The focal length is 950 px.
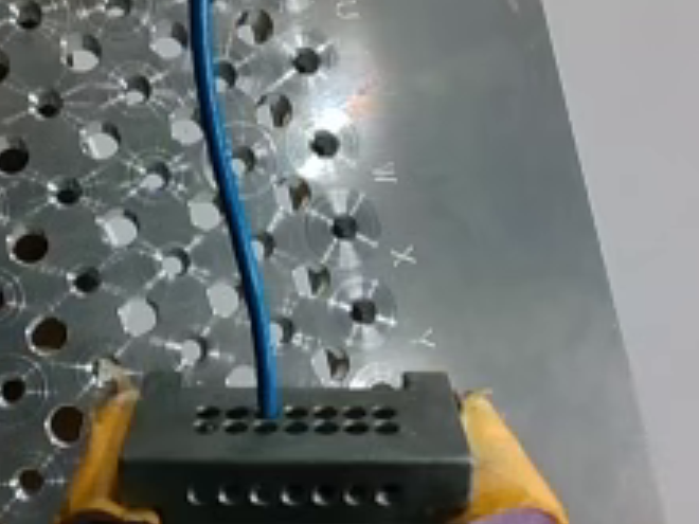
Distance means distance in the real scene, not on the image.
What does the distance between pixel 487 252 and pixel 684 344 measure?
58 millimetres

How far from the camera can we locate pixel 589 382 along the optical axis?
23.2 centimetres

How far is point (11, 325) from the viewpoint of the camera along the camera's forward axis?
0.656 feet

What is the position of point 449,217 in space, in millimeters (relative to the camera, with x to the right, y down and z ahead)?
(24, -10, 229)

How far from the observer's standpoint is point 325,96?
0.225 m

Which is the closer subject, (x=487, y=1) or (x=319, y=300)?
(x=319, y=300)

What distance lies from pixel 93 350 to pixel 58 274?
0.060 ft

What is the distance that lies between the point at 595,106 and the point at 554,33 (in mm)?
21

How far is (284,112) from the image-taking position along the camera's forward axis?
222 mm

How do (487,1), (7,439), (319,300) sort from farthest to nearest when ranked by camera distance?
1. (487,1)
2. (319,300)
3. (7,439)

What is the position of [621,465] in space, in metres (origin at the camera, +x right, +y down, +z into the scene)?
(0.064, 0.048, 0.231)

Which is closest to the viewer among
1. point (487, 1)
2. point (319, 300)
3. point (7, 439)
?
point (7, 439)

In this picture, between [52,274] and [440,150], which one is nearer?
[52,274]

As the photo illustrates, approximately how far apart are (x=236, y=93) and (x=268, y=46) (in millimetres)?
14

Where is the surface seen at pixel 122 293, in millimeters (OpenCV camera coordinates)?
(-50, 7, 207)

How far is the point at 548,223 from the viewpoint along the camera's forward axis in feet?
0.769

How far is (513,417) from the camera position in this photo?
0.741ft

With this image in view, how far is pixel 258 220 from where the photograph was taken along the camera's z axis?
0.217 meters

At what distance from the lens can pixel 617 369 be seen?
23.4 centimetres

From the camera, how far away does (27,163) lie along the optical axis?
0.681ft

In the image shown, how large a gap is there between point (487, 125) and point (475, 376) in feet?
0.198

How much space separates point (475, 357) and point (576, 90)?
0.073 metres
